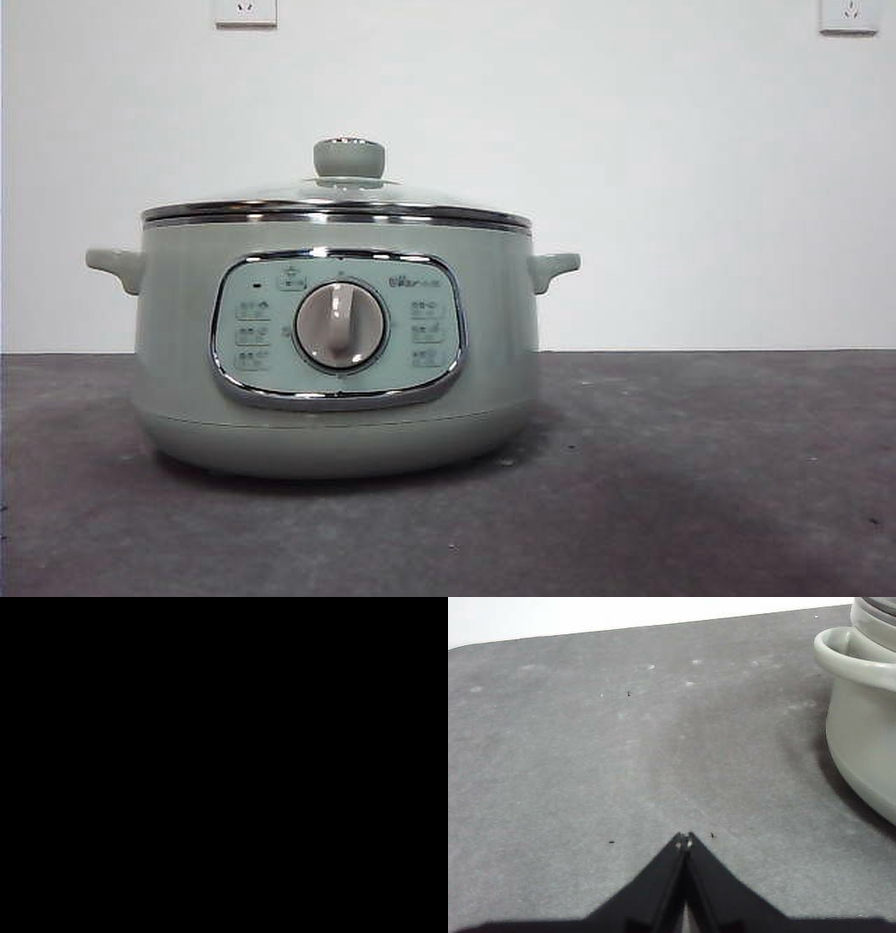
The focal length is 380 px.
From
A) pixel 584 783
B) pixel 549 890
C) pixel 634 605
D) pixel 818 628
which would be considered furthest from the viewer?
pixel 634 605

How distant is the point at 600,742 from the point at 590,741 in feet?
0.037

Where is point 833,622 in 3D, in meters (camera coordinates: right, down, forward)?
(0.266, -0.236, 0.629)

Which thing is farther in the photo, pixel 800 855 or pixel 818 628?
pixel 818 628

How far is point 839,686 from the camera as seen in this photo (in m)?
0.261

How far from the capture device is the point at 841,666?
198 mm

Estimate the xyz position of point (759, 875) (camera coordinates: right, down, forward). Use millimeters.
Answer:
(55, 69, 238)

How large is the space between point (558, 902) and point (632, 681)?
332 millimetres

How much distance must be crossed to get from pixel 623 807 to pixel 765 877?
122mm

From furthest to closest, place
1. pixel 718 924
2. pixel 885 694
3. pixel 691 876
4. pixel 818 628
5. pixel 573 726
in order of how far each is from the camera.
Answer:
pixel 818 628 → pixel 573 726 → pixel 885 694 → pixel 691 876 → pixel 718 924

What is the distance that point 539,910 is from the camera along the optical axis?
0.768 ft

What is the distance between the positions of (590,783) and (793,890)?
0.186 metres

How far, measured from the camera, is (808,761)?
328 millimetres

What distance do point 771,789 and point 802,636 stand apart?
370 mm

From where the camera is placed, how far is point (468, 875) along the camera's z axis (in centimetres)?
26.3

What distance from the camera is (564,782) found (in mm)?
337

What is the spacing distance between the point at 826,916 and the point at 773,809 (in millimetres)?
90

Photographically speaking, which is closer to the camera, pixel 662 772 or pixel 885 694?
pixel 885 694

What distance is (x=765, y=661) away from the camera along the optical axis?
522mm

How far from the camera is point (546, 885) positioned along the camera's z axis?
0.815 feet

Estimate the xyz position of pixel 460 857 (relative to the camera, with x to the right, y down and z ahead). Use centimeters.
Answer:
(-14.9, 6.5, 27.7)

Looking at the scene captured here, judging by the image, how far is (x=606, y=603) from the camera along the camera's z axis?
68.8cm

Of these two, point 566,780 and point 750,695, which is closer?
point 566,780
